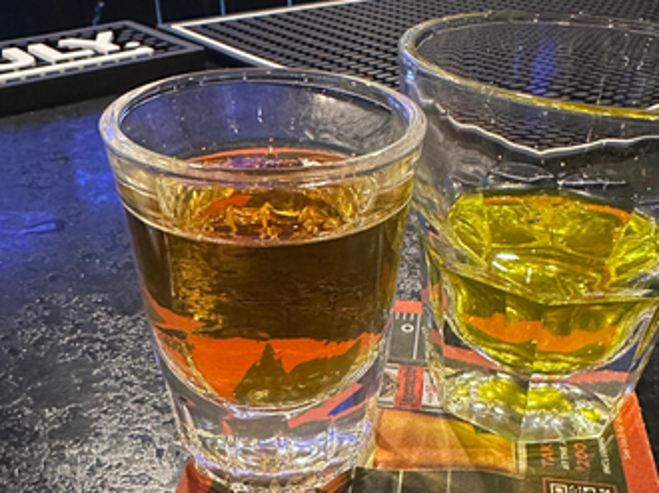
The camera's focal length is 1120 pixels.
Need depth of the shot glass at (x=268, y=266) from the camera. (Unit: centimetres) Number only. 18.8
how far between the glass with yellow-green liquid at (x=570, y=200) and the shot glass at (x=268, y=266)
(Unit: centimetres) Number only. 8.2
